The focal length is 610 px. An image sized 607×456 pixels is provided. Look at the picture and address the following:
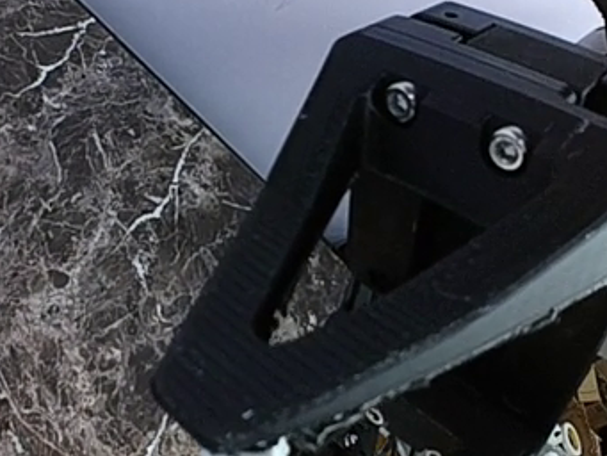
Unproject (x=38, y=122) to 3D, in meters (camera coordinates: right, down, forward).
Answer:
(-0.225, -0.089, 0.480)

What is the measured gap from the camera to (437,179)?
0.106m

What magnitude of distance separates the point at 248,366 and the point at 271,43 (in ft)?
2.085

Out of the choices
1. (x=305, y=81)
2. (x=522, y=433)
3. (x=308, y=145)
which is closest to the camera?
(x=308, y=145)

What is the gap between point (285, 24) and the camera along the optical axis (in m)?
0.654

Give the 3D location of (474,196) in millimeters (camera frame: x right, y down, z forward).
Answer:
(29, -5, 101)

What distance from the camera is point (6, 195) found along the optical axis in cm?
41.9

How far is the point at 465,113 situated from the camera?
9.8 cm

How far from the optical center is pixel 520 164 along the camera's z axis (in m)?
0.093

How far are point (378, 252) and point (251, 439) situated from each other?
8.3cm

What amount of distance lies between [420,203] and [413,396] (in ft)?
0.170

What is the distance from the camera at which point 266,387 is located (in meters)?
0.073

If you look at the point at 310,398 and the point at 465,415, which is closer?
the point at 310,398

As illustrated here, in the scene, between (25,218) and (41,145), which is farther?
(41,145)

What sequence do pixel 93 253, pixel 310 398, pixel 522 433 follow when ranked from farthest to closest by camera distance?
pixel 93 253 → pixel 522 433 → pixel 310 398

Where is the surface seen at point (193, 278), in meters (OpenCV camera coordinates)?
(-0.095, 0.044, 0.520)

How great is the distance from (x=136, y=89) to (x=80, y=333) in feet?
0.955

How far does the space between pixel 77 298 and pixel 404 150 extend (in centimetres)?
36.7

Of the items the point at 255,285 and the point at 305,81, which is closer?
the point at 255,285

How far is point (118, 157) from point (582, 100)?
48.4cm

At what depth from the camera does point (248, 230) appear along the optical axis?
9.0cm

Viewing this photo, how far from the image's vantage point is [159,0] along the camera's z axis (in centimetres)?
66.8

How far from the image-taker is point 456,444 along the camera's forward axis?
5.53 inches
